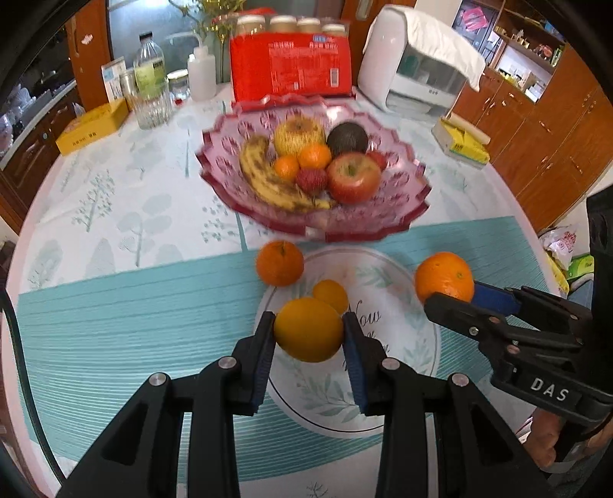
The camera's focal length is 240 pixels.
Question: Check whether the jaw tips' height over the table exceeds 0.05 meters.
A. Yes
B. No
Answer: A

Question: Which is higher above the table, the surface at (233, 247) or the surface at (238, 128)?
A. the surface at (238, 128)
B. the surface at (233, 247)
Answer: A

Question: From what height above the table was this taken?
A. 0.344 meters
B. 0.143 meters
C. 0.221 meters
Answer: C

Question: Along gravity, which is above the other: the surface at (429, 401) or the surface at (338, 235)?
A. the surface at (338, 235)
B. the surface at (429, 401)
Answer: B

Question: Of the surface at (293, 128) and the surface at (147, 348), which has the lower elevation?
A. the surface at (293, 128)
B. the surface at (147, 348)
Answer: B

